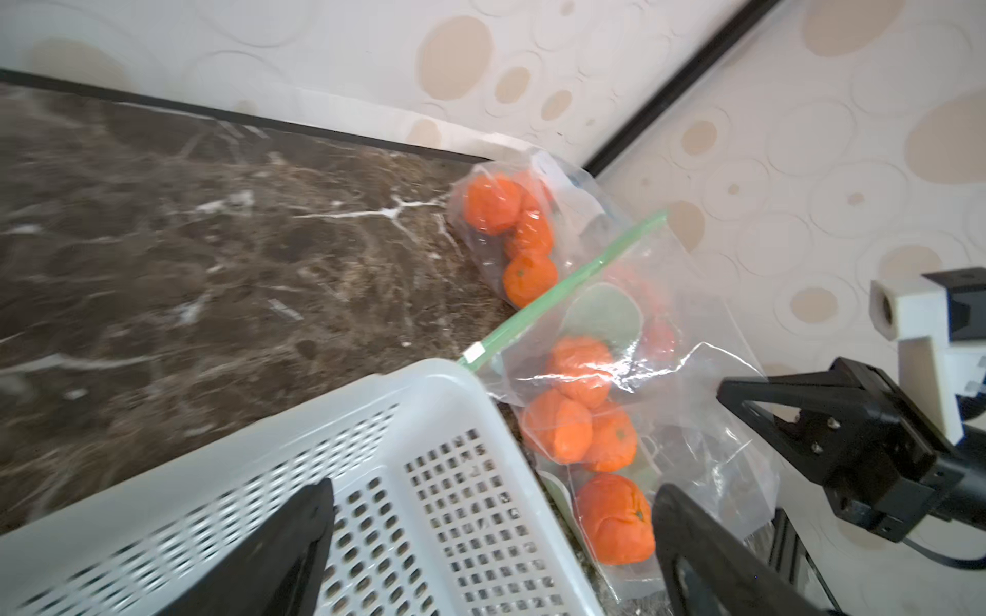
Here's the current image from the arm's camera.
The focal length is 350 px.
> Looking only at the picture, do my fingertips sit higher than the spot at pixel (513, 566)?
yes
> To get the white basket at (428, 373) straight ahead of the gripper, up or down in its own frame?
down
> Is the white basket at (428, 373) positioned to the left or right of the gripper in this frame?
left
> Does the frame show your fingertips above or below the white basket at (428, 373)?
below
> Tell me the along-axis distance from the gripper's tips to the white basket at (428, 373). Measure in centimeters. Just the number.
10.8
